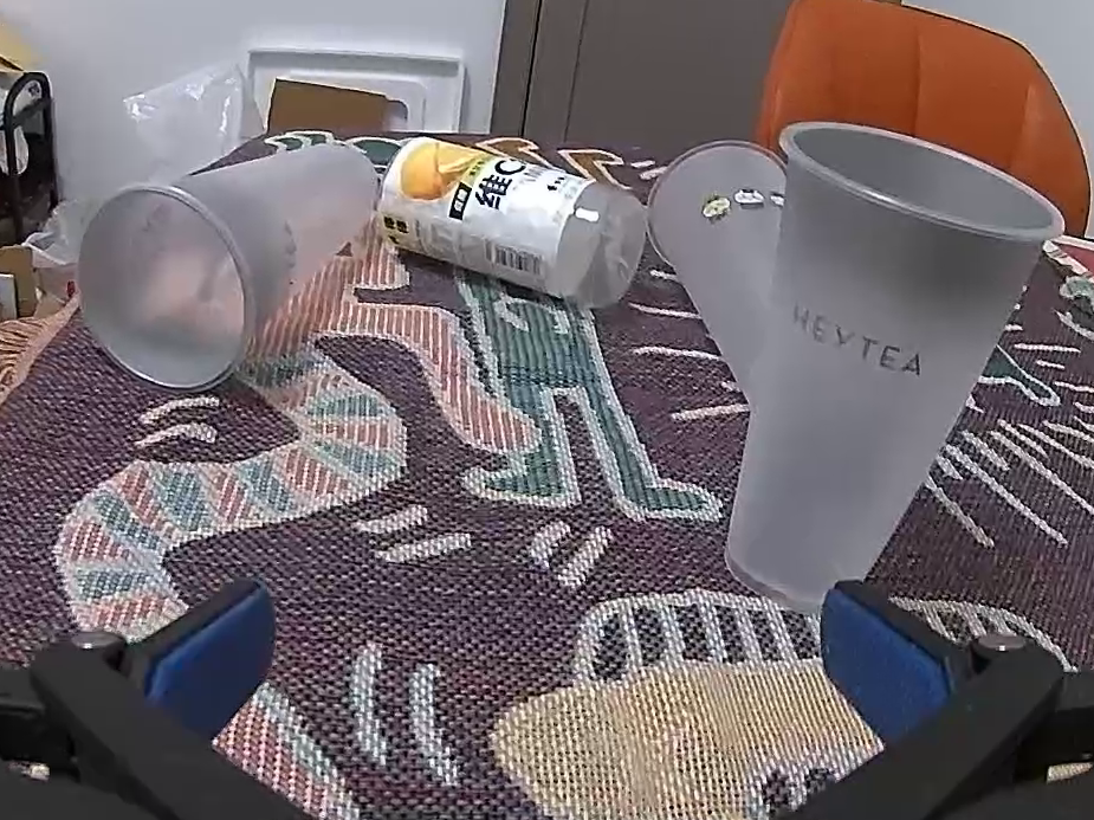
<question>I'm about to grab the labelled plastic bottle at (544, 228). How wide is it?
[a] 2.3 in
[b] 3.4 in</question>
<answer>[a]</answer>
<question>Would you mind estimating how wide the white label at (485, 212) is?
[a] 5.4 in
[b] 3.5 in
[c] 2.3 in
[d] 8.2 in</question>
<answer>[c]</answer>
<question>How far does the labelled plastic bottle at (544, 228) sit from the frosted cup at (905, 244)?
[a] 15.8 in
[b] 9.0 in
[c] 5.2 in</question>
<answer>[b]</answer>
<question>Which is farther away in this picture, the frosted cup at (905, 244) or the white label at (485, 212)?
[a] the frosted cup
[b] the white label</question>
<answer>[b]</answer>
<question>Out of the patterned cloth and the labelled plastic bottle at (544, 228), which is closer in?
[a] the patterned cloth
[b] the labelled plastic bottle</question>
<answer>[a]</answer>
